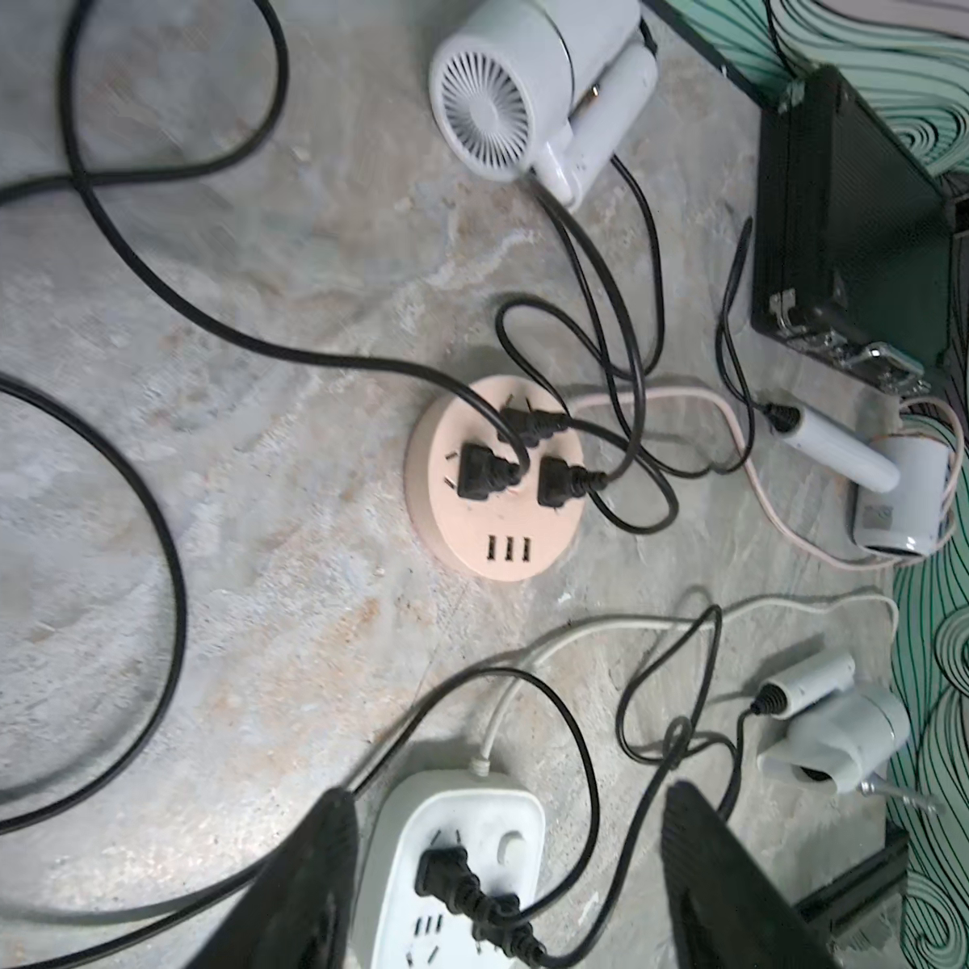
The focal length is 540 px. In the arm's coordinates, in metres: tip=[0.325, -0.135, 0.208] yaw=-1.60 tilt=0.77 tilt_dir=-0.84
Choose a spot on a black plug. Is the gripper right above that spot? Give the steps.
Black plug: at (489, 476)
Going straight down, the gripper lands at: (270, 620)
Gap right in the picture ≈ 0.089 m
Gap up in the picture ≈ 0.065 m
Picture right, in the arm's axes = (cos(yaw), sin(yaw)) = (cos(-1.60), sin(-1.60)) = (-0.029, -1.000)
Picture up, in the arm's axes = (-sin(yaw), cos(yaw)) = (1.000, -0.029)
Move = gap right × picture right + gap up × picture up = 0.089 × (-0.029, -1.000) + 0.065 × (1.000, -0.029) = (0.062, -0.091) m
Target = tip + move = (0.325, -0.135) + (0.062, -0.091) = (0.387, -0.226) m
Length of the move = √(0.062² + (-0.091)²) = 0.110 m
Lined up (within 0.02 m)? 0.110 ≥ 0.02, so no
